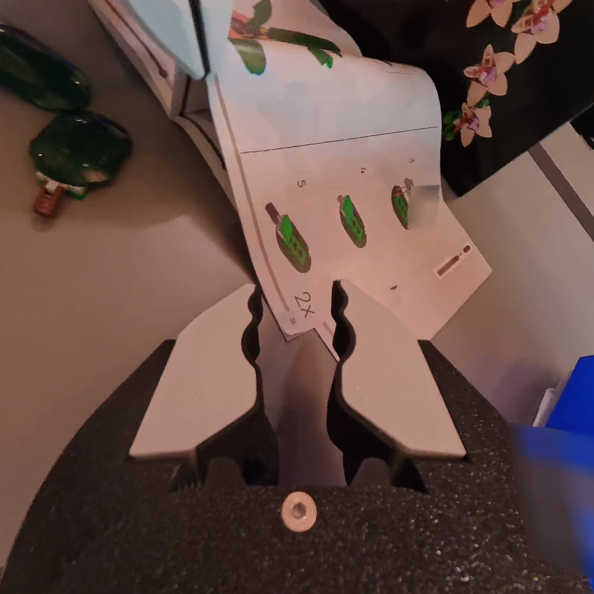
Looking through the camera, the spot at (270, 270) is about 16.2 centimeters away.
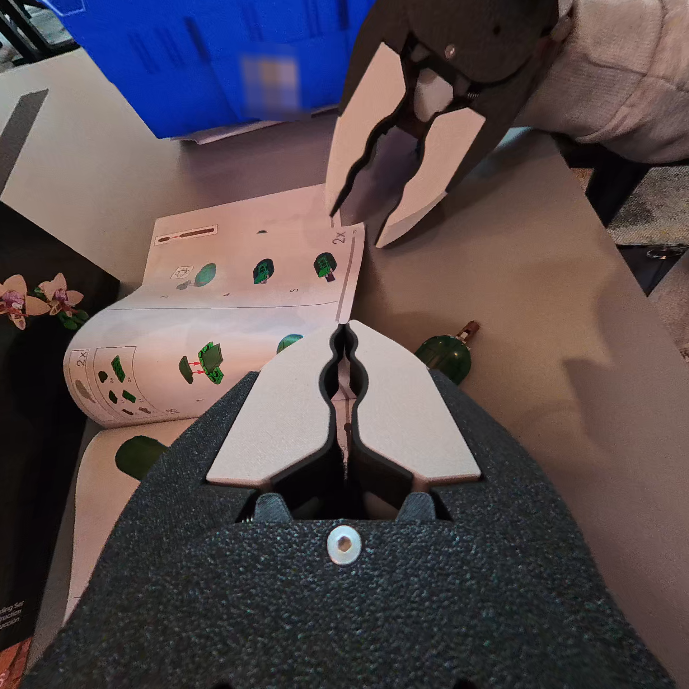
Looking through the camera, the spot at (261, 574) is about 4.6 centimeters away.
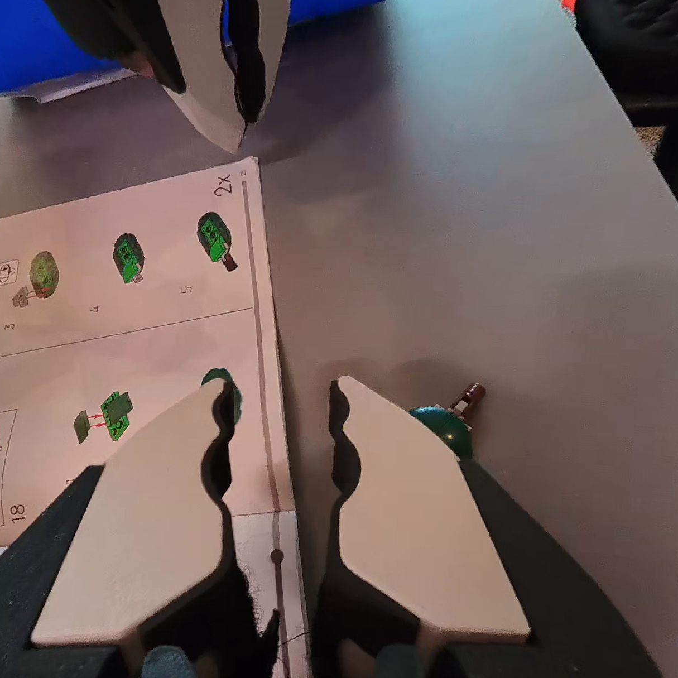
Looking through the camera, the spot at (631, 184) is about 23.7 centimeters away.
